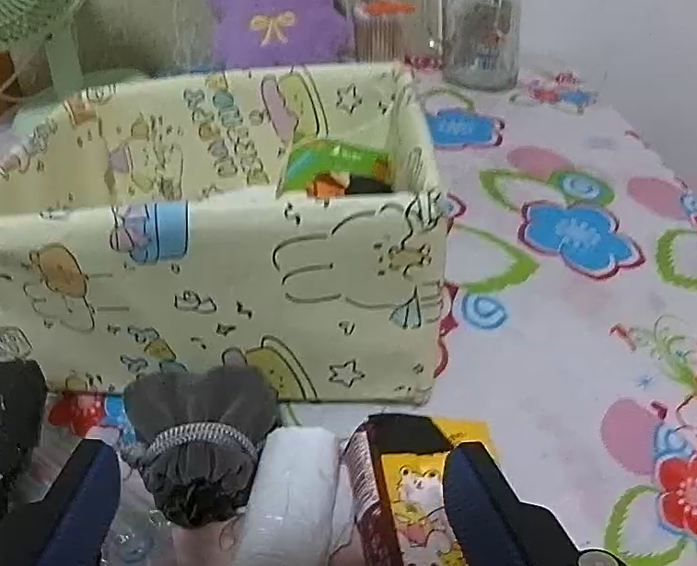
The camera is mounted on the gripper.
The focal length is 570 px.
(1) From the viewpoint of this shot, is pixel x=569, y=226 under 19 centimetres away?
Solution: no
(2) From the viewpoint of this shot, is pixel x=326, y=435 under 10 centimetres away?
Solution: no
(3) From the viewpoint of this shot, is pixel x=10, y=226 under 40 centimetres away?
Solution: yes
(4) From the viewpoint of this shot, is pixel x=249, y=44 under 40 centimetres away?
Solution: no
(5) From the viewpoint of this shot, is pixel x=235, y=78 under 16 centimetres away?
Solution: no
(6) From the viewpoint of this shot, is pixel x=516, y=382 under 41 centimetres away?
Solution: yes
